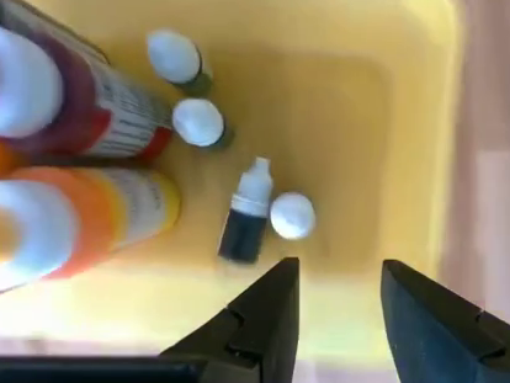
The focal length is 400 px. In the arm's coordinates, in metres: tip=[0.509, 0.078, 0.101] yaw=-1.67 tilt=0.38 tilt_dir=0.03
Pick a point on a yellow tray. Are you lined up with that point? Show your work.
Yellow tray: pixel (334, 57)
Going straight down, the gripper lands at: (341, 254)
Error right in the image: about -0.003 m
Error up in the image: about 0.095 m
Image right, in the arm's axes = (cos(yaw), sin(yaw)) = (cos(-1.67), sin(-1.67)) = (-0.099, -0.995)
Image up, in the arm's axes = (-sin(yaw), cos(yaw)) = (0.995, -0.099)
Move = error right * image right + error up * image up = -0.003 * (-0.099, -0.995) + 0.095 * (0.995, -0.099) = (0.095, -0.006) m
Goal = tip + move = (0.509, 0.078) + (0.095, -0.006) = (0.604, 0.072) m
Length of the move = sqrt(0.095^2 + (-0.006)^2) = 0.095 m
Lined up (within 0.02 m)? 0.095 >= 0.02, so no
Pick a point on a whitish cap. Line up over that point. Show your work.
Whitish cap: pixel (292, 214)
Going straight down, the gripper lands at: (341, 254)
Error right in the image: about -0.021 m
Error up in the image: about 0.019 m
Image right, in the arm's axes = (cos(yaw), sin(yaw)) = (cos(-1.67), sin(-1.67)) = (-0.099, -0.995)
Image up, in the arm's axes = (-sin(yaw), cos(yaw)) = (0.995, -0.099)
Move = error right * image right + error up * image up = -0.021 * (-0.099, -0.995) + 0.019 * (0.995, -0.099) = (0.021, 0.019) m
Goal = tip + move = (0.509, 0.078) + (0.021, 0.019) = (0.530, 0.097) m
Length of the move = sqrt(0.021^2 + 0.019^2) = 0.028 m
Lined up before the move (within 0.02 m)? 0.028 >= 0.02, so no
